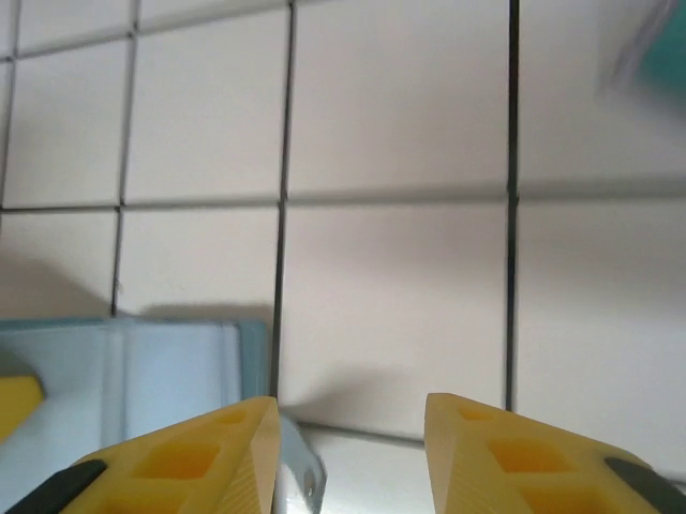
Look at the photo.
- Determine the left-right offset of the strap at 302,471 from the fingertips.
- 19 mm to the left
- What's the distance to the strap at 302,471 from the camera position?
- 182 mm
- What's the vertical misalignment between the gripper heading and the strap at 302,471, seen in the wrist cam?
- 90 mm down
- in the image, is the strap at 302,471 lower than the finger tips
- yes
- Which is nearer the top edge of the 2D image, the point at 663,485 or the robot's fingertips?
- the robot's fingertips
